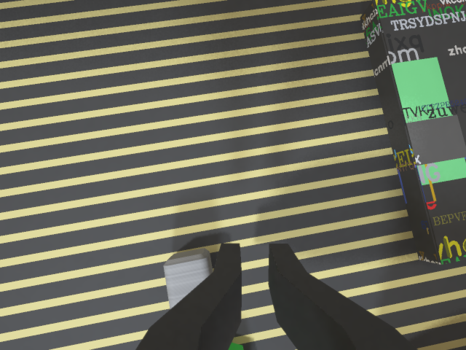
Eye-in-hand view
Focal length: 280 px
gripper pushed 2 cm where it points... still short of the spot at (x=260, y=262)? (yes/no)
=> Yes.
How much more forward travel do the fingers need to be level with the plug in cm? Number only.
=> 1.1
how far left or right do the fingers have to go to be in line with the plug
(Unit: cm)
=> left 3.6
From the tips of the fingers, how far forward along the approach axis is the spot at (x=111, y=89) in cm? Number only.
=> 7.0
